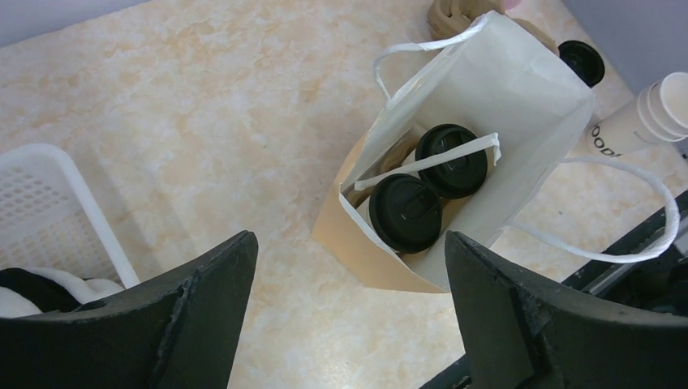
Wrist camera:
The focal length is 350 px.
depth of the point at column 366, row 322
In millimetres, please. It's about 476mm away.
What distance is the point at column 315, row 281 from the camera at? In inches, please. I'd estimate 18.9in.
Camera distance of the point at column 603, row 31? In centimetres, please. The point at column 603, row 31 sits about 71.3cm away.
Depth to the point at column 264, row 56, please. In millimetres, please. That's 557mm.
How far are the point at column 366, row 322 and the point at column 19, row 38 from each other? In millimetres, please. Just about 646mm.
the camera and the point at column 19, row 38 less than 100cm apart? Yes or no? yes
